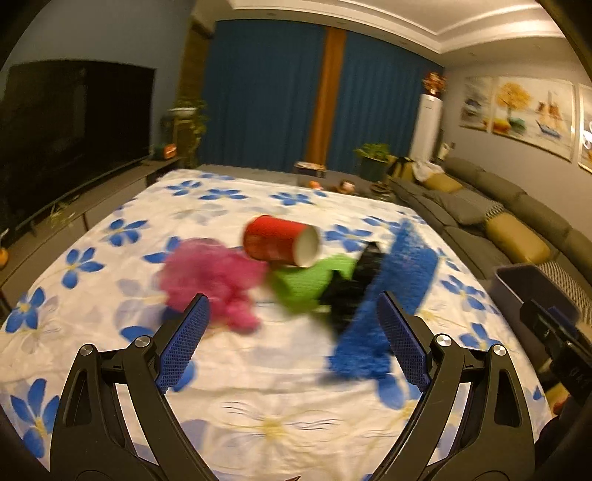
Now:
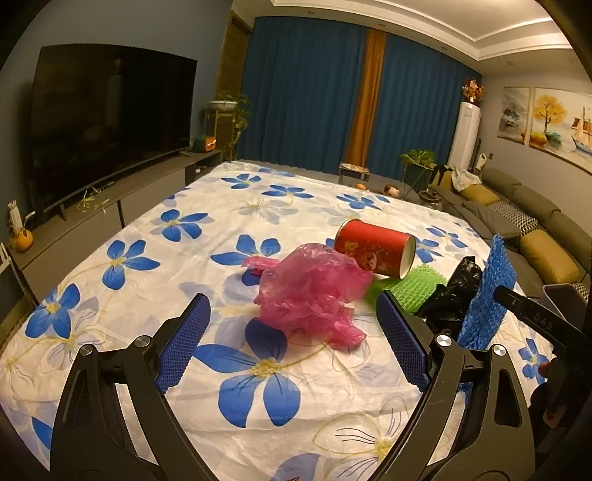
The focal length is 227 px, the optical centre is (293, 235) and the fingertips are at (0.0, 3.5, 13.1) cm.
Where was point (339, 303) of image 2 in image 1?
[229, 290]
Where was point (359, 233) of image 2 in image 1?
[262, 227]
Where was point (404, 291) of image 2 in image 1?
[305, 278]
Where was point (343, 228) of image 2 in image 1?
[250, 223]
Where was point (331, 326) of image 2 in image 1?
[222, 310]
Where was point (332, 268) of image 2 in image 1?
[217, 258]
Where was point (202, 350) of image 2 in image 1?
[127, 331]
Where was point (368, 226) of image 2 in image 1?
[272, 220]
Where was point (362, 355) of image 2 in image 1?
[257, 338]
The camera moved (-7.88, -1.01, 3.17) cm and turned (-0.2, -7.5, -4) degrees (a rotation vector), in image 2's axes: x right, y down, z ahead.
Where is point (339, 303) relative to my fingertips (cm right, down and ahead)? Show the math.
In image 1: (229, 290)
Lens distortion: too large to triangulate
Estimated depth ≈ 18.1 cm
Right of the camera ≈ 3.8 cm
Down from the camera ≈ 5.7 cm
From the fingertips = (right, down, depth) − fingertips = (3.8, 5.7, 18.1) − (0.0, 3.5, 13.1) = (3.8, 2.2, 5.0) cm
Would the fingertips close on that exact spot? no
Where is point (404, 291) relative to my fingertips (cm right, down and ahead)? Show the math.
In image 1: (305, 278)
Lens distortion: too large to triangulate
Estimated depth ≈ 21.6 cm
Right of the camera ≈ 11.9 cm
Down from the camera ≈ 5.9 cm
From the fingertips = (right, down, depth) − fingertips = (11.9, 5.9, 21.6) − (0.0, 3.5, 13.1) = (11.9, 2.4, 8.5) cm
Would the fingertips close on that exact spot? no
